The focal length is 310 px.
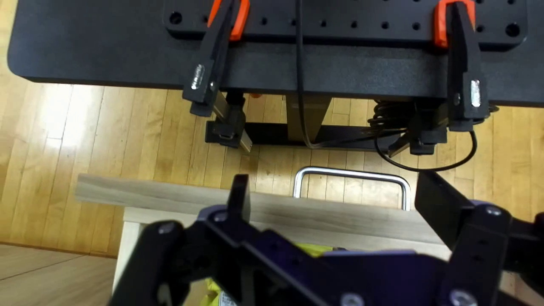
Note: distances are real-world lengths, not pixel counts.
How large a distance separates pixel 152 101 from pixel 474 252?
1143mm

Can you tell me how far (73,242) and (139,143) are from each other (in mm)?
386

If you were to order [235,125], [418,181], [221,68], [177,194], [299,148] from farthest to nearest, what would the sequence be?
[299,148] > [235,125] > [221,68] > [177,194] > [418,181]

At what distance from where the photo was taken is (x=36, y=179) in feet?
3.499

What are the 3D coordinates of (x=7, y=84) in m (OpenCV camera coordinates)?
(-0.954, -0.245, 1.120)

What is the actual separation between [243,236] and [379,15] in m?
0.272

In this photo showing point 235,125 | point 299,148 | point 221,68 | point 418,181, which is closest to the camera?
point 418,181

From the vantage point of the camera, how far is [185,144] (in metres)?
1.070

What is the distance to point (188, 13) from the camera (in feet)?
0.947

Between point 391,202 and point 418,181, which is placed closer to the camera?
point 418,181

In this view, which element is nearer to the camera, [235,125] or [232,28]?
[232,28]

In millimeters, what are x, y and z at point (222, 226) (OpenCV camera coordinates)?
(-18, 26, 110)

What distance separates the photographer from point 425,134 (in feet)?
0.983

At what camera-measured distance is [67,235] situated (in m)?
1.034

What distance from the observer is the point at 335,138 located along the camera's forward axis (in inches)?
37.40

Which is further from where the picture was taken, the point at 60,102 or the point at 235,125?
the point at 60,102

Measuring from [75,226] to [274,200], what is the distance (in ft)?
3.509

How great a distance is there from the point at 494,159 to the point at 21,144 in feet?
5.230

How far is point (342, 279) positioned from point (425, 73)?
26.9 cm

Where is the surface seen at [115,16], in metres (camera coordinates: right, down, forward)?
(-0.154, -0.132, 0.303)

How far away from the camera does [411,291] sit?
83mm

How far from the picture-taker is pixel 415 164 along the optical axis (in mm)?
1022

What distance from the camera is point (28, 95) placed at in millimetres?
1112
